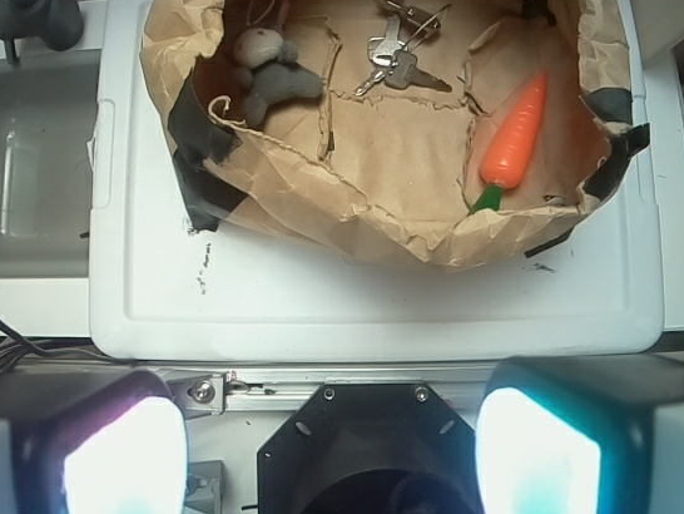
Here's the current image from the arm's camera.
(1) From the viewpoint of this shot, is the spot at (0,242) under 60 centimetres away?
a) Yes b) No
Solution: a
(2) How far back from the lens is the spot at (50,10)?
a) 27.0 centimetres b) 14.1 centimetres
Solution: a
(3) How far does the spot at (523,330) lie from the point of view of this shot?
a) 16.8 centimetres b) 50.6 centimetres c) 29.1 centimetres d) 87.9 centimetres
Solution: c
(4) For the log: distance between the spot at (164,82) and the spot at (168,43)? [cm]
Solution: 2.8 centimetres
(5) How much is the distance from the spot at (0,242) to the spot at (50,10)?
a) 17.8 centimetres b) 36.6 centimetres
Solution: a
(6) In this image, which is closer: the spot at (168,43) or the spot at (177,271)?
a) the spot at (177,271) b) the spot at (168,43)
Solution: b
